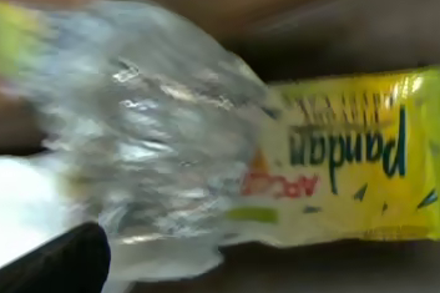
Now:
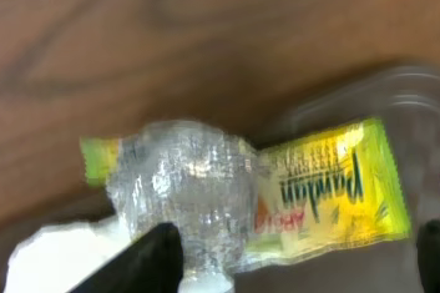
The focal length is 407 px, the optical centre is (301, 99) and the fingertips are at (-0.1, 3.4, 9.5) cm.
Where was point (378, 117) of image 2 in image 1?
out of view
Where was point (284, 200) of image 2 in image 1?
[293, 155]
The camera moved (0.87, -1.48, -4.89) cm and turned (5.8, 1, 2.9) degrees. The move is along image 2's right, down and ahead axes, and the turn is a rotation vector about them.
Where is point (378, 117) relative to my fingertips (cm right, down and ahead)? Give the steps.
Match in image 1: out of view, so can't triangulate
Depth ≈ 21.2 cm
Right of the camera = (x − centre x) × depth / focal length = (378 − 301) × 21.2 / 407 = 4.0 cm
Down from the camera = (y − centre y) × depth / focal length = (117 − 99) × 21.2 / 407 = 0.9 cm
From the fingertips = (right, down, depth) − fingertips = (4.0, 0.9, 21.2) − (-0.1, 3.4, 9.5) = (4.1, -2.5, 11.7) cm
Between the fingers? no
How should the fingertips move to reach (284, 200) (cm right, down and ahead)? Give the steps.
Match in image 1: (293, 155)
Lens distortion: small
Corrected for the turn = (293, 155) rotated by (-5.8, -1, -2.9) degrees = (290, 198)
Disparity in x = 290 − 284 = 6 px, too small to triangulate
Depth ≈ 19.3 cm
Right of the camera = (x − centre x) × depth / focal length = (284 − 301) × 19.3 / 407 = -0.8 cm
Down from the camera = (y − centre y) × depth / focal length = (200 − 99) × 19.3 / 407 = 4.8 cm
From the fingertips = (right, down, depth) − fingertips = (-0.8, 4.8, 19.3) − (-0.1, 3.4, 9.5) = (-0.7, 1.4, 9.8) cm
Between the fingers? no
